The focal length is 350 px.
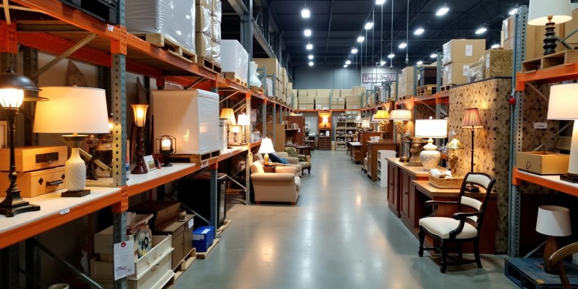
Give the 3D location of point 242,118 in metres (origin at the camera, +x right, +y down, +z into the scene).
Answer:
(-0.90, -0.50, 6.95)

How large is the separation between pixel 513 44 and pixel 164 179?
157 inches

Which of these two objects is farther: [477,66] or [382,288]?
[477,66]

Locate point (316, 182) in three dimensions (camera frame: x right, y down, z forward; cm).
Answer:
(78, 105, 988)

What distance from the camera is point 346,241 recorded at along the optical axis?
493 centimetres

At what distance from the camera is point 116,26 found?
7.91ft

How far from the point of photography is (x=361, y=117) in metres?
19.4

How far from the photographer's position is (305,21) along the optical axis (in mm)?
15242

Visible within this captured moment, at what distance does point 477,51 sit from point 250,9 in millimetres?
5074

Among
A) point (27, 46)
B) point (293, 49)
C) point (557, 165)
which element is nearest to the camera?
point (27, 46)

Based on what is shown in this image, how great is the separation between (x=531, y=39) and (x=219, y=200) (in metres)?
4.42

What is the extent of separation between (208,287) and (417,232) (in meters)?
3.03

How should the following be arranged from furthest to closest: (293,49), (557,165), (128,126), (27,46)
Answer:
(293,49) → (128,126) → (557,165) → (27,46)

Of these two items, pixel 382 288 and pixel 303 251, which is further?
pixel 303 251

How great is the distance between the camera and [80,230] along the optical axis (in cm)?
356

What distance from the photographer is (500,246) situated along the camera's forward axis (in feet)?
14.4

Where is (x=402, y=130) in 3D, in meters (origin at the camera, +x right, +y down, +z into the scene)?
(2.79, -0.34, 8.66)

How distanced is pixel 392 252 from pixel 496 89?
7.81ft

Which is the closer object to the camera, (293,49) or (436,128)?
(436,128)

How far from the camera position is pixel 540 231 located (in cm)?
350

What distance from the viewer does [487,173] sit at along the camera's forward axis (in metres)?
4.46

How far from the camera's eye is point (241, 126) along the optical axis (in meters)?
7.29

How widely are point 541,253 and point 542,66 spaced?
223cm
